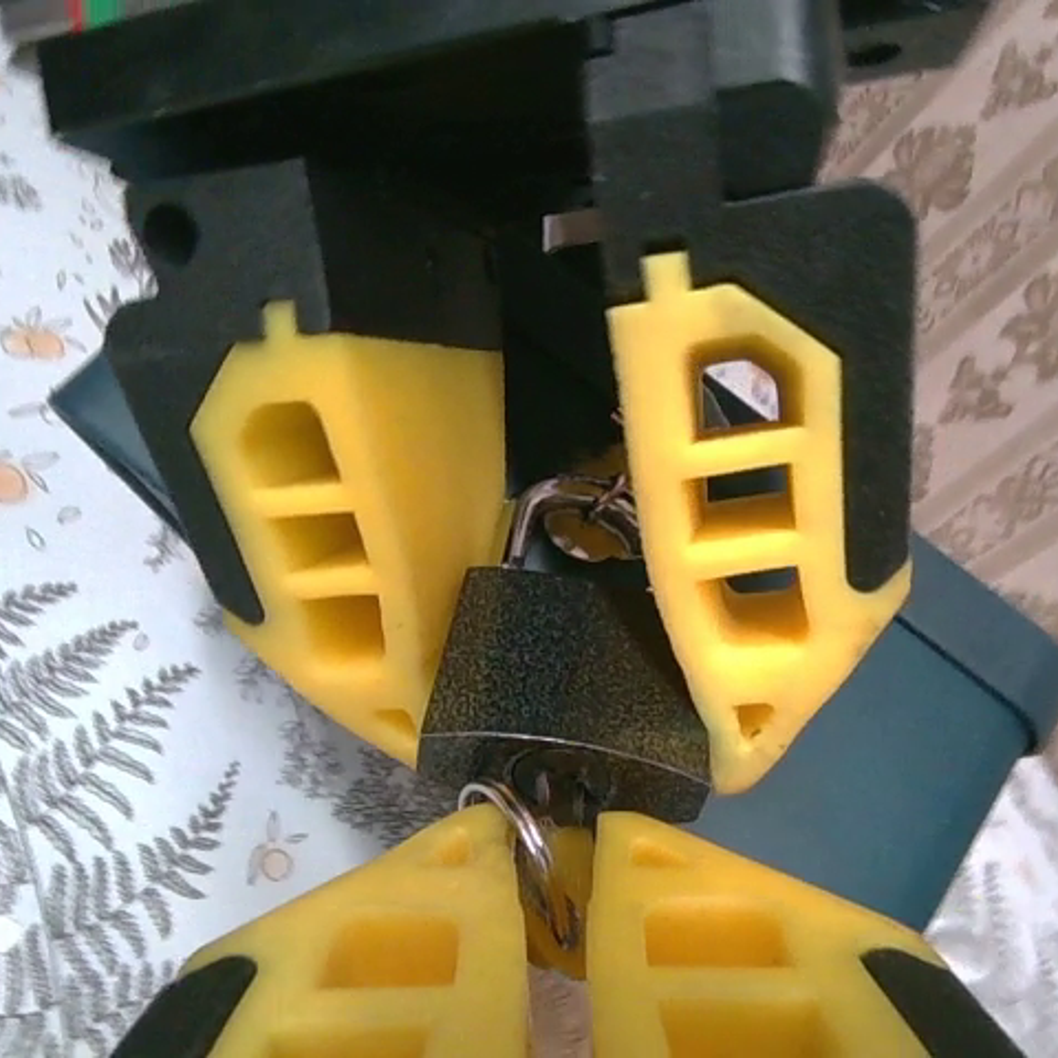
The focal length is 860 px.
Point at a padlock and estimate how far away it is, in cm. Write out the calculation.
Position in the image: (563, 704)
Edges: (452, 622), (686, 685)
Span in pixels = sqrt((686 - 452)^2 + (685 - 622)^2) = 242 px
Physical span: about 2.8 cm
Distance from the camera = focal length * physical span / span in pixels = 860 * 2.8 / 242 = 10.0 cm
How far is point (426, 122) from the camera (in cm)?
8.4
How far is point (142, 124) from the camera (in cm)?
7.7
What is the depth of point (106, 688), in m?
0.213
